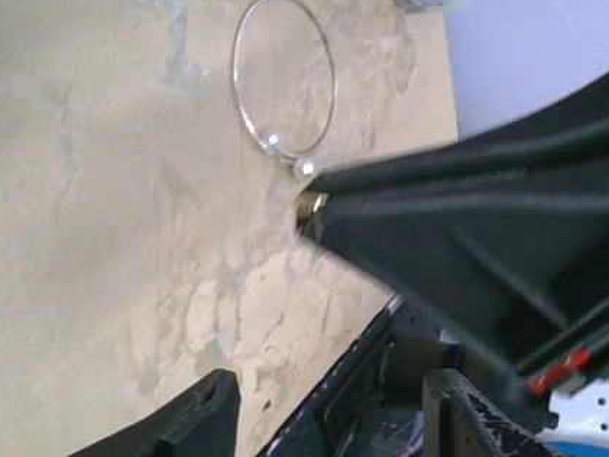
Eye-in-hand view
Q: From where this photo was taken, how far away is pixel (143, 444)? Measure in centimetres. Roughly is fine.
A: Approx. 10 cm
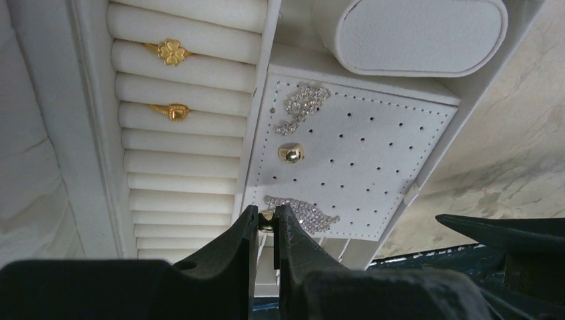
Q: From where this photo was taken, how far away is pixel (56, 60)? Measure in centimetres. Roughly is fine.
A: Approx. 10 cm
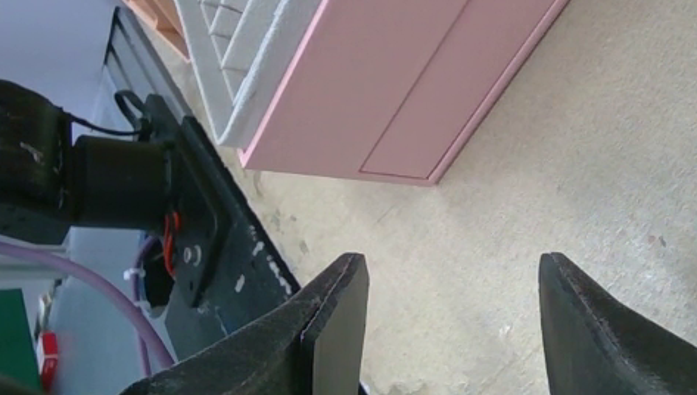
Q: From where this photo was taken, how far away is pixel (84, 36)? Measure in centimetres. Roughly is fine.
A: Approx. 70 cm
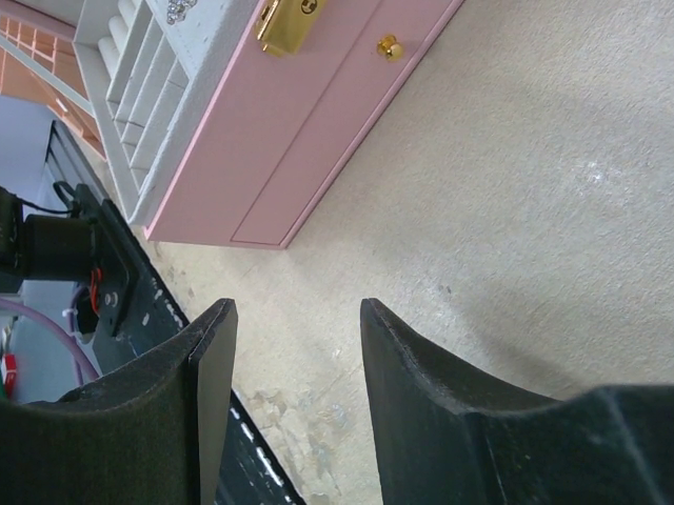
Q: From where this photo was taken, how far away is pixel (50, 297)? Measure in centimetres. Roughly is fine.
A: Approx. 55 cm
